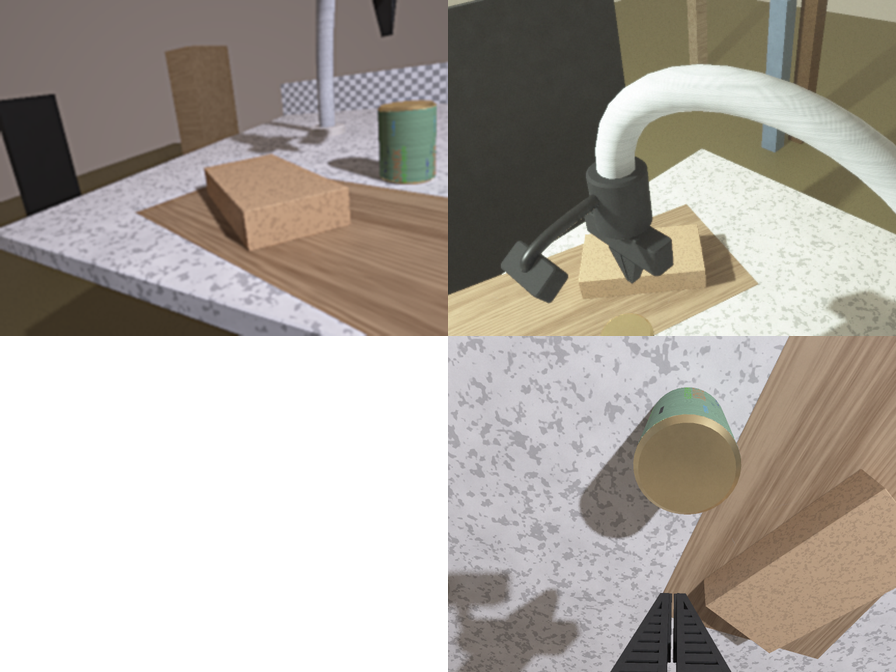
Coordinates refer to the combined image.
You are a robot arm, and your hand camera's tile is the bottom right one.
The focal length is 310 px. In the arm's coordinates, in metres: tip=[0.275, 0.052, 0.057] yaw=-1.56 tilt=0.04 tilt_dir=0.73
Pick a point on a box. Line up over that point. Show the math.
Box: pixel (810, 566)
Spot straight below the gripper: (678, 500)
Offset right in the image ≈ 0.142 m
Offset up in the image ≈ -0.112 m
Image right, in the arm's axes = (cos(yaw), sin(yaw)) = (cos(-1.56), sin(-1.56)) = (0.011, -1.000)
Image up, in the arm's axes = (-sin(yaw), cos(yaw)) = (1.000, 0.011)
Move = offset right × image right + offset up × image up = 0.142 × (0.011, -1.000) + (-0.112) × (1.000, 0.011) = (-0.110, -0.143) m
New position = tip + move = (0.275, 0.052) + (-0.110, -0.143) = (0.165, -0.091) m
Length of the move = √((-0.110)² + (-0.143)²) = 0.180 m
Lined up before the move (within 0.02 m)? 0.180 ≥ 0.02, so no
